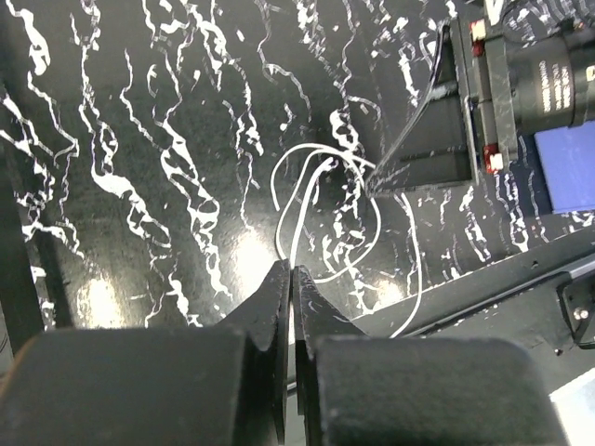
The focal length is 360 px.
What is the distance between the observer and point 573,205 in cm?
41.7

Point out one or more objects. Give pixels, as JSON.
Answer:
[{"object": "cable", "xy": [325, 166]}]

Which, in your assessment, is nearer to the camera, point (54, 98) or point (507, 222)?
point (54, 98)

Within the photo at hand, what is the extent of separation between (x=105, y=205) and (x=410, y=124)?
24.3 centimetres

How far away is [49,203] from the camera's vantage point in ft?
0.920

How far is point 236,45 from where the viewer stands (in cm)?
33.9

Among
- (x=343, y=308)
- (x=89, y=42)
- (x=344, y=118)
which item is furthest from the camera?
(x=344, y=118)

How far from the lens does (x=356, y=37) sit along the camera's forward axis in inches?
14.94

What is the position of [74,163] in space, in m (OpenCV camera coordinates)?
(-0.180, -0.051, 0.289)

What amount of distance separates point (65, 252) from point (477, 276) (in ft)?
1.319

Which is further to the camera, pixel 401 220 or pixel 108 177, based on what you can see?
pixel 401 220

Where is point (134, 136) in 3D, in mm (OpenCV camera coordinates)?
(-139, -76, 304)

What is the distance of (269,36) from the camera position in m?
0.350

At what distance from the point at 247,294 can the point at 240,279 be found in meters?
0.219

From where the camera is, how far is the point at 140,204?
0.986 feet

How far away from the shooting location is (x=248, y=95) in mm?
338

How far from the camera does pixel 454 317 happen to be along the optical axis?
388 mm

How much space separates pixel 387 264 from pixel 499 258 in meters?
0.146
